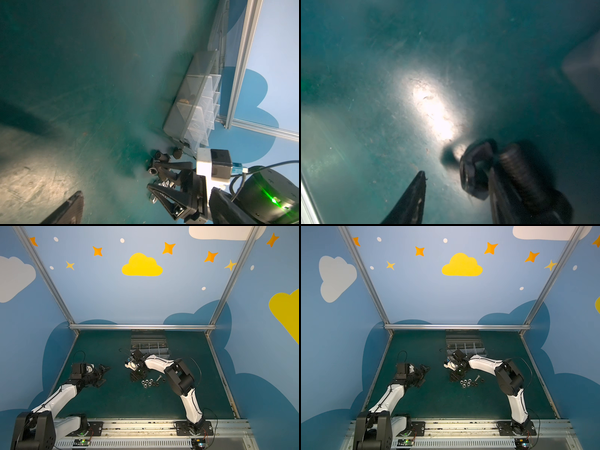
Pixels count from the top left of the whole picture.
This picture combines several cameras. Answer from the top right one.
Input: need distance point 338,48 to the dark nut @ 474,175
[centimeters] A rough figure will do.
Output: 17cm.
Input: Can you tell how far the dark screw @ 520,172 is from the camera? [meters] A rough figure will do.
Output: 0.08m.
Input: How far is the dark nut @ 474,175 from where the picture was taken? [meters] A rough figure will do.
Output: 0.09m.
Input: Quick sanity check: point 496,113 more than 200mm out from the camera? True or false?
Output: False.
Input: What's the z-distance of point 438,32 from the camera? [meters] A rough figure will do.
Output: 0.10m.
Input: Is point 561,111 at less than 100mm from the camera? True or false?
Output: True.
